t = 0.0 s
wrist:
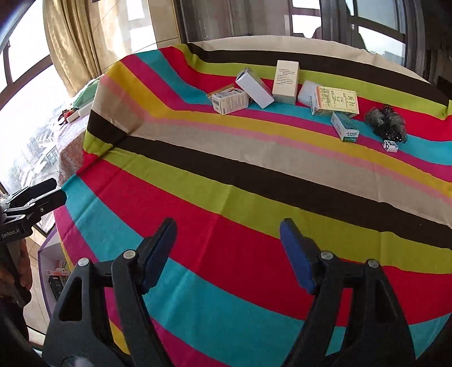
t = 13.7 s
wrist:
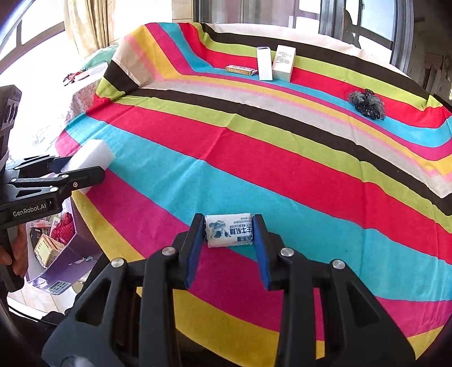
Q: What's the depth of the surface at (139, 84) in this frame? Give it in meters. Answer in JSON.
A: {"result_m": 0.352}
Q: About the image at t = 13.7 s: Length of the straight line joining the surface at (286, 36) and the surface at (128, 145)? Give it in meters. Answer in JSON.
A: {"result_m": 0.488}
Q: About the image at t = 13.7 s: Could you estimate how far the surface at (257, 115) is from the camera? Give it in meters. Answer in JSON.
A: {"result_m": 0.244}
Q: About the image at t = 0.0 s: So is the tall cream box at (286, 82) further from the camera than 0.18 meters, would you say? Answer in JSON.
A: {"result": true}
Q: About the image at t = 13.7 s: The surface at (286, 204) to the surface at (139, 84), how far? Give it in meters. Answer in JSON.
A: {"result_m": 0.428}
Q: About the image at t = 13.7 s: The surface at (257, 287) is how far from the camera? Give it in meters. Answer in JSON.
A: {"result_m": 0.095}
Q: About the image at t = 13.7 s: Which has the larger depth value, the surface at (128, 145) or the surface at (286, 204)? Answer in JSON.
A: {"result": "surface at (128, 145)"}
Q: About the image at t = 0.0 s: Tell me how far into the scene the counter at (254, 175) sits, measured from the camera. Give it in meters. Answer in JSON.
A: {"result_m": 0.214}
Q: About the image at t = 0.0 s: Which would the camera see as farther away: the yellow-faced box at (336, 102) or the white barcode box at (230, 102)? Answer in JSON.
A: {"result": "white barcode box"}
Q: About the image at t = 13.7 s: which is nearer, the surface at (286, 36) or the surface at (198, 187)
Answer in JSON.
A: {"result": "surface at (198, 187)"}
